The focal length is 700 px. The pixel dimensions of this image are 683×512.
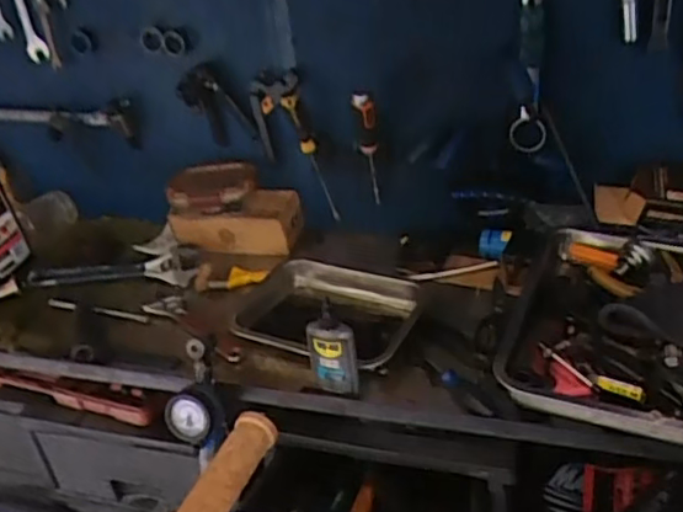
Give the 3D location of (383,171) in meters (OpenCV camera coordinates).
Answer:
(0.068, -0.136, 1.135)

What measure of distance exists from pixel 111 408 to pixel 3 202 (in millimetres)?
429

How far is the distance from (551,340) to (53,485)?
0.84 meters

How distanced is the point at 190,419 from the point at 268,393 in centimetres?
9.9

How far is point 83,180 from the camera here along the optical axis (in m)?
1.34

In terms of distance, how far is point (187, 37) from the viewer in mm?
1136

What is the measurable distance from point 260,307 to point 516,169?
1.482 feet

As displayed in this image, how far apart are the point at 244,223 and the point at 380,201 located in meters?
0.23

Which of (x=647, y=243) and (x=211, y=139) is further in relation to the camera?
(x=211, y=139)

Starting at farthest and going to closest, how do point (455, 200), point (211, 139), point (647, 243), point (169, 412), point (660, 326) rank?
point (211, 139)
point (455, 200)
point (647, 243)
point (169, 412)
point (660, 326)

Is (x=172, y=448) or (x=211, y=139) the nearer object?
(x=172, y=448)

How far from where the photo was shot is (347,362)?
2.784 ft

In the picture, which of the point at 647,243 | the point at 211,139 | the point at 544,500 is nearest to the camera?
the point at 647,243

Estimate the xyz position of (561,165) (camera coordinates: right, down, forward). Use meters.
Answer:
(0.333, -0.137, 1.051)

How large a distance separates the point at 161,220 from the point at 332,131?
1.493 feet

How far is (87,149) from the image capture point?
1.28 m

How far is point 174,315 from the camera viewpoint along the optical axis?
3.531 ft

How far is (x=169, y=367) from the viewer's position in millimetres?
986

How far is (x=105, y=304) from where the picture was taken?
113.0 centimetres

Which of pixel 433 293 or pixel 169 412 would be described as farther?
pixel 433 293

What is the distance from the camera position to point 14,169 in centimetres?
136.1

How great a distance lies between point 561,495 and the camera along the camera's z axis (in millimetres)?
1402

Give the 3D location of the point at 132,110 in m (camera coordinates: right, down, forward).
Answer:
(-0.356, -0.249, 1.212)
